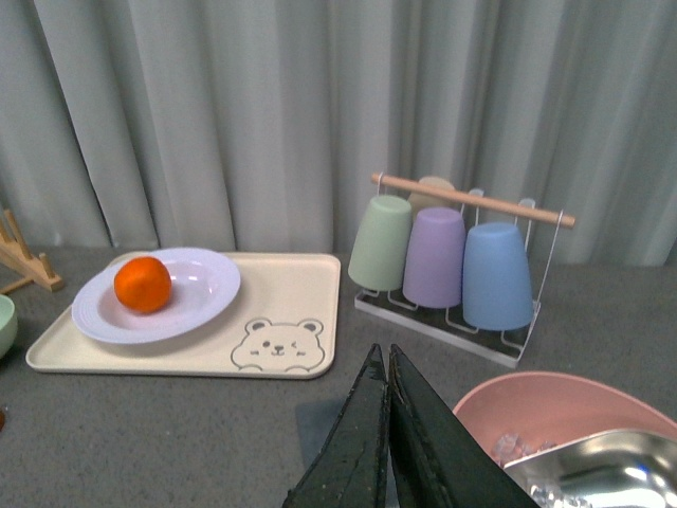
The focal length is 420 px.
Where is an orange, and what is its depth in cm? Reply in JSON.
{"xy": [142, 285], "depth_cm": 56.5}
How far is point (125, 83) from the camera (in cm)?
63.4
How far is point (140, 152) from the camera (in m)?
0.691
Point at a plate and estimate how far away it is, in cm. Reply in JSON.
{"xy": [205, 277], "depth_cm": 66.2}
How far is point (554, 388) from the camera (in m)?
0.367
